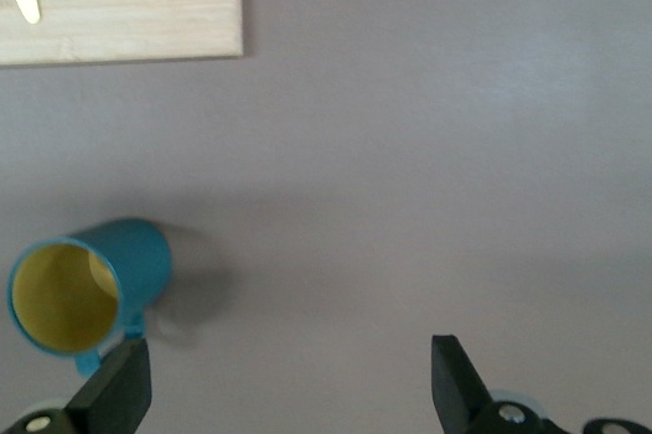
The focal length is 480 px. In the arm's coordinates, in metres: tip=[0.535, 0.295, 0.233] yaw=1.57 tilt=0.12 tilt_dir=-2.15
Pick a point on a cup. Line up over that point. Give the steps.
Cup: at (84, 285)
Where the gripper would land: (335, 228)
Gap right in the picture ≈ -0.205 m
Gap up in the picture ≈ -0.045 m
Picture right, in the arm's axes = (cos(yaw), sin(yaw)) = (cos(1.57), sin(1.57)) = (0.001, 1.000)
Picture up, in the arm's axes = (-sin(yaw), cos(yaw)) = (-1.000, 0.001)
Move = gap right × picture right + gap up × picture up = -0.205 × (0.001, 1.000) + (-0.045) × (-1.000, 0.001) = (0.045, -0.205) m
Target = tip + move = (0.535, 0.295) + (0.045, -0.205) = (0.580, 0.090) m
Length of the move = √(0.045² + (-0.205)²) = 0.210 m
Lined up to begin with (within 0.02 m)? 0.210 ≥ 0.02, so no
